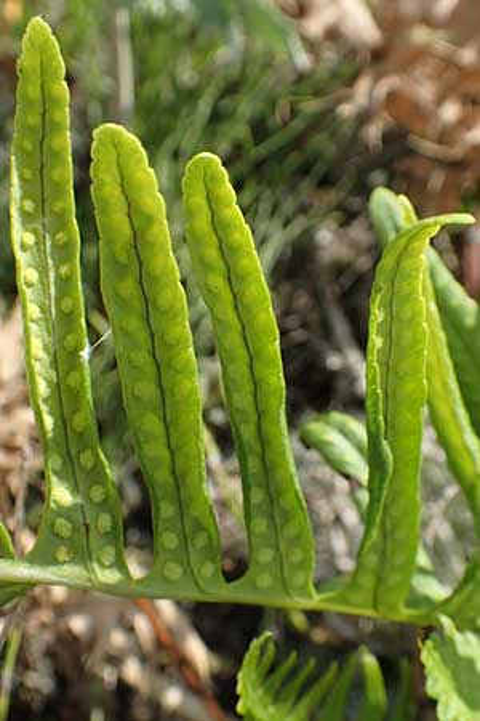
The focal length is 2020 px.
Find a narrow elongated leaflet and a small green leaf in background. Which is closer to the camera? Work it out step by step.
Narrow elongated leaflet: pixel (60, 321), depth: about 18.1 cm
Small green leaf in background: pixel (340, 443), depth: about 21.2 cm
Comparison: 18.1 < 21.2
Closer to the camera: narrow elongated leaflet
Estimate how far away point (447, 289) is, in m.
0.210
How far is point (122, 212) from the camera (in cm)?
17.5
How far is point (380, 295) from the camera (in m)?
0.178
